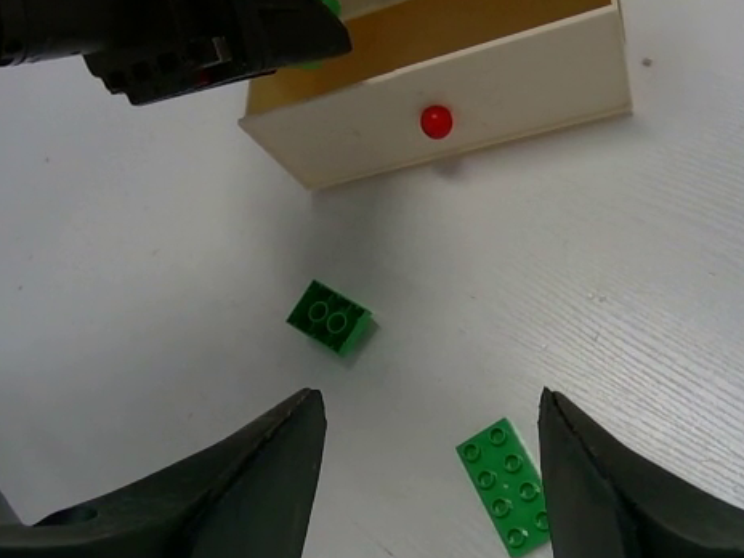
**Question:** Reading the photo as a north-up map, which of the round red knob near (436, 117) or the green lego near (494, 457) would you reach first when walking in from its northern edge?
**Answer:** The round red knob.

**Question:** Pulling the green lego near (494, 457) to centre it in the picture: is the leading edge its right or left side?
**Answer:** Left.

